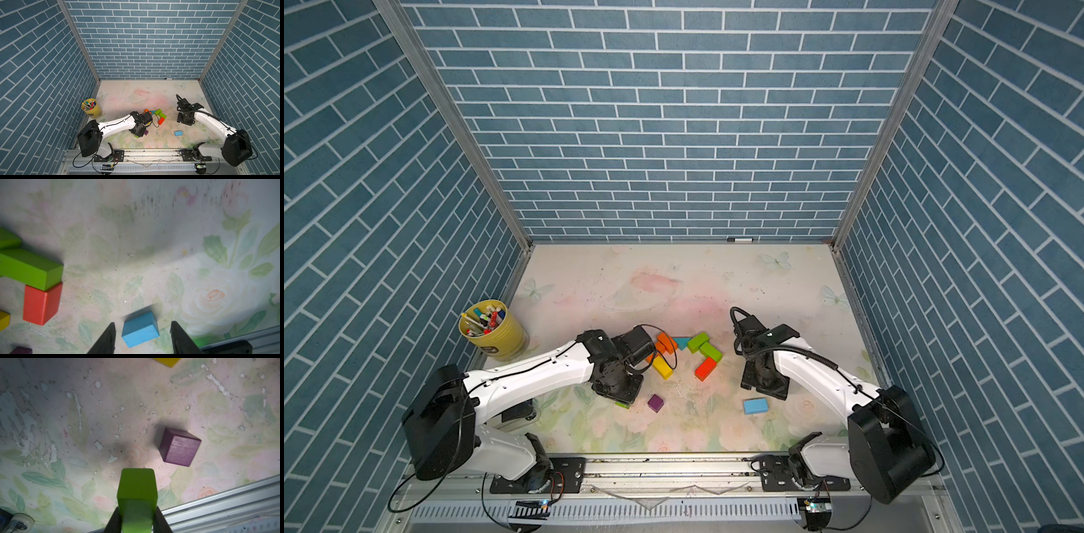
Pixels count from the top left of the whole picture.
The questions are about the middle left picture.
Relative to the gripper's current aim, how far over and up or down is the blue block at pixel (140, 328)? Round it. left: 0 cm, down: 6 cm
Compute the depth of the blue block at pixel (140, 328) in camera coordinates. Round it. 16 cm
